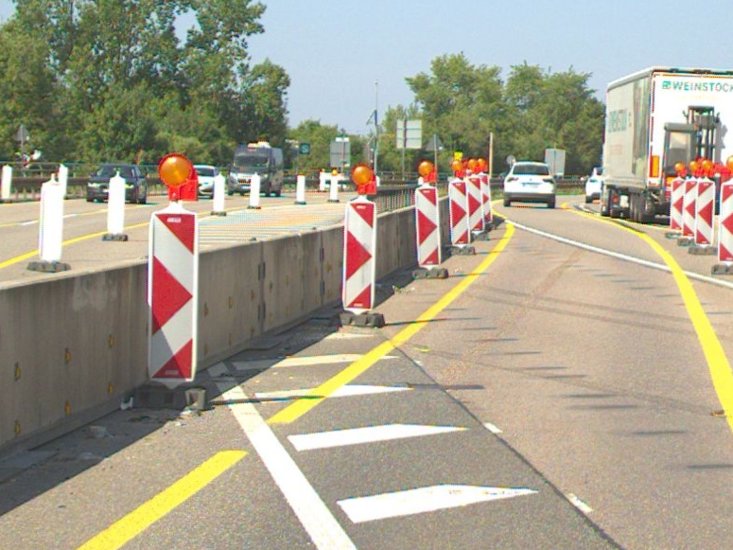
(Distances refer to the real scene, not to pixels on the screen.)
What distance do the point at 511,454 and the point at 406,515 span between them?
3.18 m

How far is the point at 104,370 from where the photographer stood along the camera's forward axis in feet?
59.1

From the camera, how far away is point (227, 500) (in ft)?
48.7

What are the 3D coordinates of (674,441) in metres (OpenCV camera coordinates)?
(1.73, 0.93, 18.19)

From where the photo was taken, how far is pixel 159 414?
19.7m

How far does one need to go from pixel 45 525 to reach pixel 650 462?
14.2 ft

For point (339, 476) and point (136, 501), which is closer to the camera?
point (136, 501)

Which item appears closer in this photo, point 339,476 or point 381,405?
point 339,476

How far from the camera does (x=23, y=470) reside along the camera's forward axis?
1574cm

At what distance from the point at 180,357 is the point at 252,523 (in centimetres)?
621

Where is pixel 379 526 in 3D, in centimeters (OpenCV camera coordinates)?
(6, 107, 1386)

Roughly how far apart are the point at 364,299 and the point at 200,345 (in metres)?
13.6

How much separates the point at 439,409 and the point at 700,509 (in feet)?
19.3

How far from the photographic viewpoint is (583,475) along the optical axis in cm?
1630

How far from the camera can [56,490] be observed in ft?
49.6

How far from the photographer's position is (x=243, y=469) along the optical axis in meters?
16.4

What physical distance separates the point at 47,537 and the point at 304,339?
1509 centimetres

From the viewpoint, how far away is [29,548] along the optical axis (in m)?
12.9

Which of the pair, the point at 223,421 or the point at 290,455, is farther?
the point at 223,421

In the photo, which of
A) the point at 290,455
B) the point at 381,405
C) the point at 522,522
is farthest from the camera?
the point at 381,405

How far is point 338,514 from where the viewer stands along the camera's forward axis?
14304 millimetres

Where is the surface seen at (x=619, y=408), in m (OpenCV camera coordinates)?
(1.63, 0.85, 20.80)

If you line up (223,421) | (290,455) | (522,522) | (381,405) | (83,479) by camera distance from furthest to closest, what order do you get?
(381,405)
(223,421)
(290,455)
(83,479)
(522,522)
